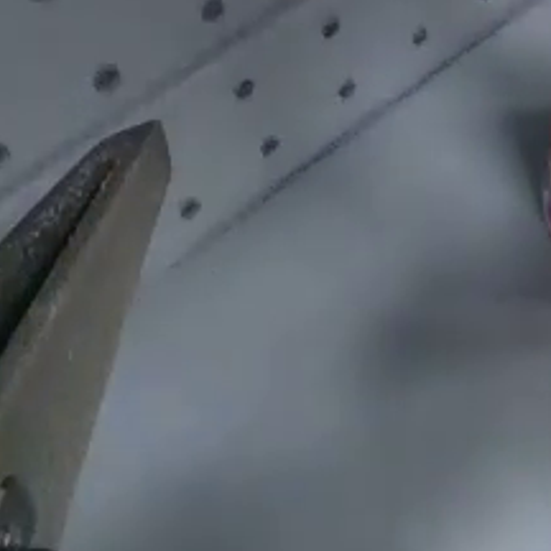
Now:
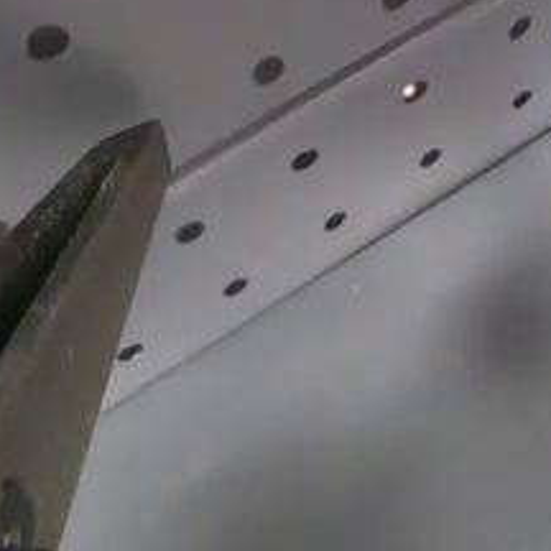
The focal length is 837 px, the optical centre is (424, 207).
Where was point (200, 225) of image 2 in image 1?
hidden
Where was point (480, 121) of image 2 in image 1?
[311, 109]
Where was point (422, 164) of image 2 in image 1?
[263, 150]
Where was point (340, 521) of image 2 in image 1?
[212, 459]
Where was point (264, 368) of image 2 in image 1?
[137, 340]
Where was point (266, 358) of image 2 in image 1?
[139, 331]
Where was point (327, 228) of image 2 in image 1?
[184, 212]
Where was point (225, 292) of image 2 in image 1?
hidden
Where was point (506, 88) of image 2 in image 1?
[329, 79]
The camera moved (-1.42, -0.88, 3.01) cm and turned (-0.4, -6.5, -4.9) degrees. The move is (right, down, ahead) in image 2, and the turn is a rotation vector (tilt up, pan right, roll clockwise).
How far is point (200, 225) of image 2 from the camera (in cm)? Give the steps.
Match in image 1: hidden, so can't triangulate
Estimated depth ≈ 15.4 cm
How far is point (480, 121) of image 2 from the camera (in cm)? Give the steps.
Match in image 1: (311, 109)
Lens distortion: small
With the camera's turn undone = (311, 109) rotated by (0.4, 6.5, 4.9) degrees = (415, 99)
Disparity in x = 415 - 480 = -65 px
Pixels from centre = 415 - 424 = -9 px
Depth = (focal length · move right - pixels from centre · move ahead) / disparity = (837 · (-1.42) - (-9) · 3.01) / (-65) = (-1188.54 - (-27.09)) / (-65) = -1161.45 / (-65) = 17.9 cm
